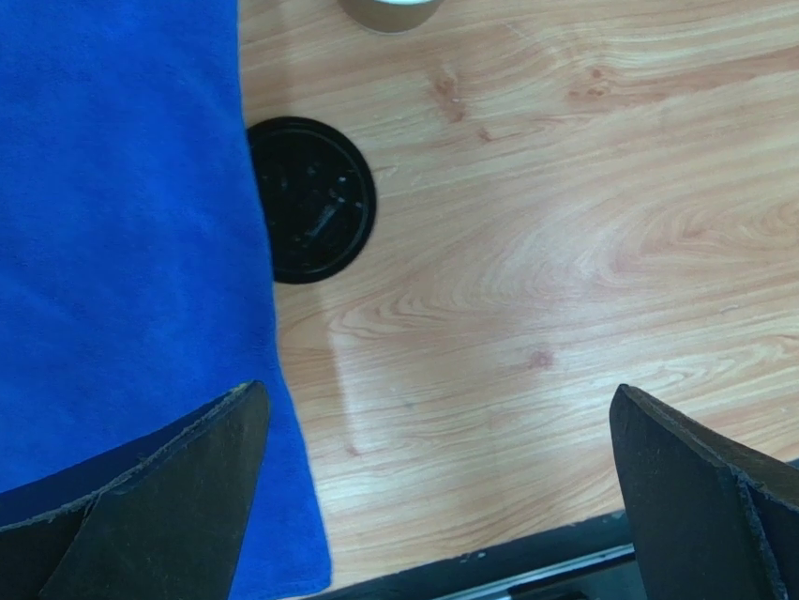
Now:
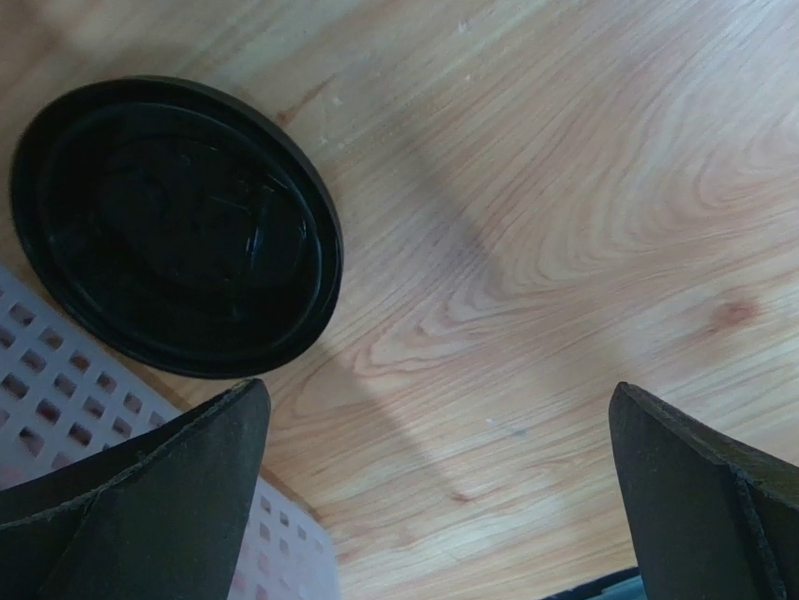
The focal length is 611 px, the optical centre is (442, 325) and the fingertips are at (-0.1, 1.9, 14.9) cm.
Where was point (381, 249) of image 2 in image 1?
[378, 255]
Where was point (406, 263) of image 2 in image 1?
[387, 268]
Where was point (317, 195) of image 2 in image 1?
[373, 213]
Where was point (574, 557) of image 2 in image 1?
[410, 535]
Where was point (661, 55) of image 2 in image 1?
[530, 212]
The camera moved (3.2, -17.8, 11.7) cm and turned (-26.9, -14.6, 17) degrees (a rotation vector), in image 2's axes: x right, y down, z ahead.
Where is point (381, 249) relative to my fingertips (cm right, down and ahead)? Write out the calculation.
Match in image 1: (378, 255)
Lens distortion: small
Without the rotation = (378, 255) rotated by (26.9, 14.6, -17) degrees = (468, -73)
Parallax in y = -73 - 249 = -322 px
Pixels from centre = -73 - 325 = -398 px
Depth = (focal length · move down - pixels from centre · move ahead) / parallax = (611 · (-17.8) - (-398) · 11.7) / (-322) = (-10875.8 - (-4656.6)) / (-322) = -6219.2 / (-322) = 19.3 cm
Right of the camera = (x - centre x) · depth / focal length = (381 - 442) · 19.3 / 611 = -1.9 cm
Down from the camera = (y - centre y) · depth / focal length = (249 - 325) · 19.3 / 611 = -2.4 cm
From the fingertips = (right, down, depth) - fingertips = (-1.9, -2.4, 19.3) - (-0.1, 1.9, 14.9) = (-1.8, -4.3, 4.4) cm
Would closing now pinch that exact spot? no
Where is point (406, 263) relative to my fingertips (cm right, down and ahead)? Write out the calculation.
Match in image 1: (387, 268)
Lens distortion: small
Without the rotation = (387, 268) rotated by (26.9, 14.6, -17) degrees = (483, -60)
Parallax in y = -60 - 263 = -323 px
Pixels from centre = -60 - 325 = -385 px
Depth = (focal length · move down - pixels from centre · move ahead) / parallax = (611 · (-17.8) - (-385) · 11.7) / (-323) = (-10875.8 - (-4504.5)) / (-323) = -6371.3 / (-323) = 19.7 cm
Right of the camera = (x - centre x) · depth / focal length = (406 - 442) · 19.7 / 611 = -1.2 cm
Down from the camera = (y - centre y) · depth / focal length = (263 - 325) · 19.7 / 611 = -2.0 cm
From the fingertips = (right, down, depth) - fingertips = (-1.2, -2.0, 19.7) - (-0.1, 1.9, 14.9) = (-1.1, -3.9, 4.8) cm
Would closing now pinch that exact spot? no
